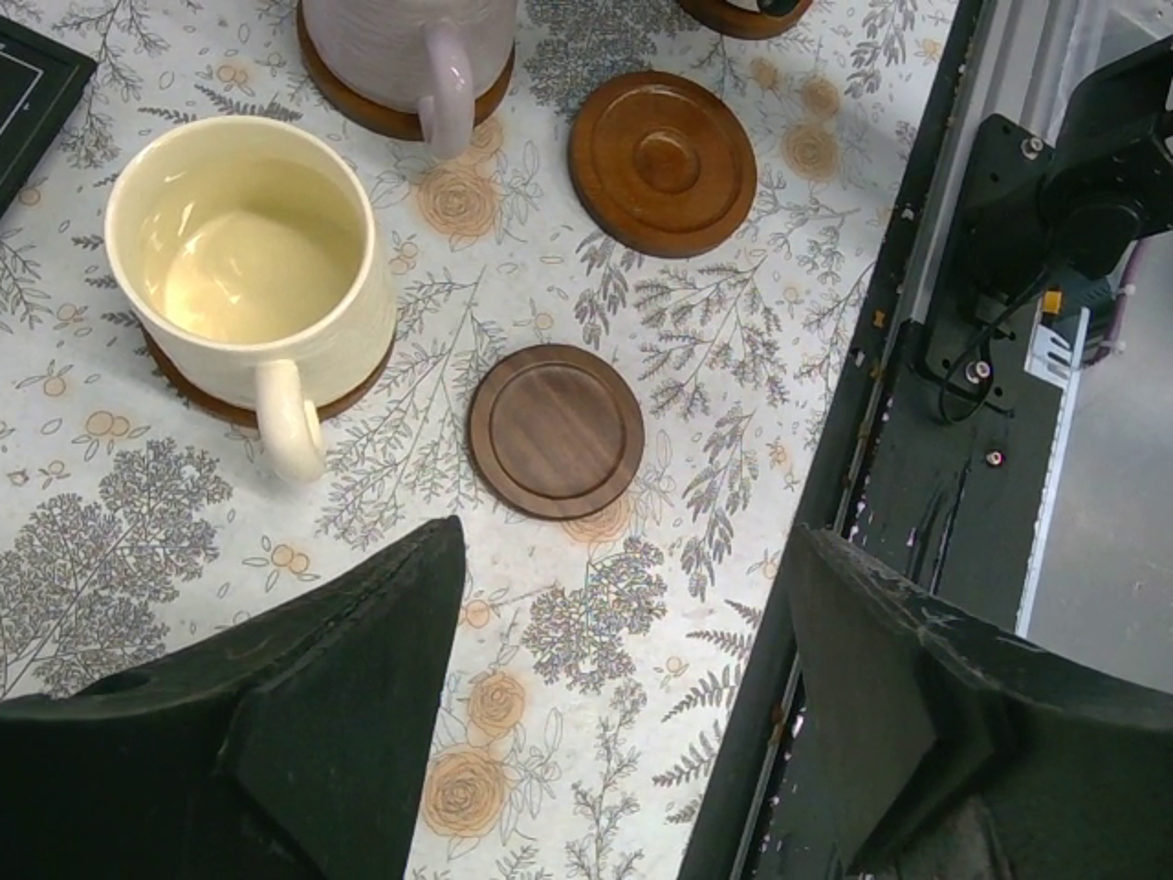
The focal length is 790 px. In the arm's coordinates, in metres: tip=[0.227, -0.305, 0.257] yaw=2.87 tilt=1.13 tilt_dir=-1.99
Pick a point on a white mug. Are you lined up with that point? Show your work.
White mug: at (241, 230)
Going straight down, the gripper lands at: (478, 603)
Offset right in the image ≈ -0.118 m
Offset up in the image ≈ 0.162 m
Image right, in the arm's axes = (cos(yaw), sin(yaw)) = (cos(2.87), sin(2.87)) = (-0.963, 0.268)
Image up, in the arm's axes = (-sin(yaw), cos(yaw)) = (-0.268, -0.963)
Move = offset right × image right + offset up × image up = -0.118 × (-0.963, 0.268) + 0.162 × (-0.268, -0.963) = (0.070, -0.188) m
Goal = tip + move = (0.227, -0.305) + (0.070, -0.188) = (0.297, -0.493) m
Length of the move = √(0.070² + (-0.188)²) = 0.201 m
Lined up (within 0.02 m)? 0.201 ≥ 0.02, so no
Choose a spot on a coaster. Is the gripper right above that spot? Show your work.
Coaster: at (662, 160)
Going straight down, the gripper lands at: (478, 603)
Offset right in the image ≈ 0.089 m
Offset up in the image ≈ 0.246 m
Image right, in the arm's axes = (cos(yaw), sin(yaw)) = (cos(2.87), sin(2.87)) = (-0.963, 0.268)
Image up, in the arm's axes = (-sin(yaw), cos(yaw)) = (-0.268, -0.963)
Move = offset right × image right + offset up × image up = 0.089 × (-0.963, 0.268) + 0.246 × (-0.268, -0.963) = (-0.152, -0.213) m
Goal = tip + move = (0.227, -0.305) + (-0.152, -0.213) = (0.075, -0.518) m
Length of the move = √((-0.152)² + (-0.213)²) = 0.262 m
Lined up (within 0.02 m)? 0.262 ≥ 0.02, so no
